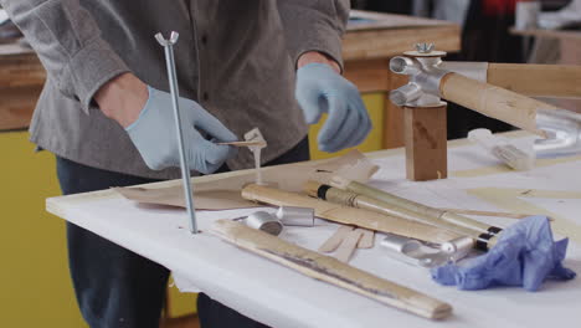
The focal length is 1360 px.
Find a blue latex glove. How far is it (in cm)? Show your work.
Pixel: (513, 260)
Opposite edges: (435, 280), (566, 245)
Apparent size = √((566 − 435)² + (280 − 245)²) = 136 px
Physical size ≈ 16.1 cm
Distance = focal length × physical size / apparent size = 1360 × 16.1 / 136 = 161.0 cm
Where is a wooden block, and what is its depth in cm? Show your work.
Pixel: (426, 143)
Opposite edges: (422, 107), (427, 179)
Apparent size = √((427 − 422)² + (179 − 107)²) = 72 px
Physical size ≈ 10.8 cm
Distance = focal length × physical size / apparent size = 1360 × 10.8 / 72 = 204.0 cm
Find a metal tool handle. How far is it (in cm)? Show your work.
Pixel: (178, 124)
Opposite edges: (170, 35), (193, 231)
Apparent size = √((193 − 170)² + (231 − 35)²) = 197 px
Physical size ≈ 25.8 cm
Distance = focal length × physical size / apparent size = 1360 × 25.8 / 197 = 178.1 cm
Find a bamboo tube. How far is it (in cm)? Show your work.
Pixel: (332, 270)
Opposite edges: (212, 227), (448, 314)
Apparent size = √((448 − 212)² + (314 − 227)²) = 252 px
Physical size ≈ 30.1 cm
Distance = focal length × physical size / apparent size = 1360 × 30.1 / 252 = 162.4 cm
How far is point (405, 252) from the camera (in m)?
1.698
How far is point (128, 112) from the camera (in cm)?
199.7
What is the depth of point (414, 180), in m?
2.051
